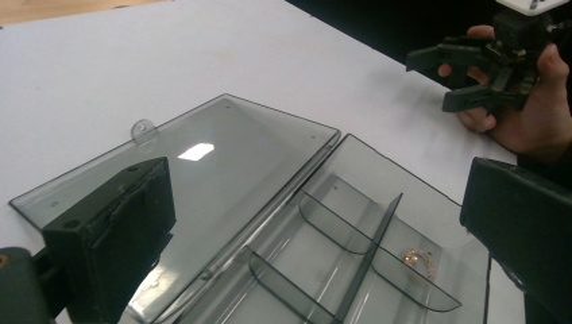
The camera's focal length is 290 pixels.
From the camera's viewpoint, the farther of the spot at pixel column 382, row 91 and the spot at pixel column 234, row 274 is the spot at pixel column 382, row 91.
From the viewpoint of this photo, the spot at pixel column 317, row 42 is 45 cm away.
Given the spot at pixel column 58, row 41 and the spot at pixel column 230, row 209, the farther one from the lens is the spot at pixel column 58, row 41.
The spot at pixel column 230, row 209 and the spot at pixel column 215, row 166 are 4 cm apart.
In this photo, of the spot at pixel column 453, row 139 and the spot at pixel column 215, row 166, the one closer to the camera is the spot at pixel column 215, row 166.
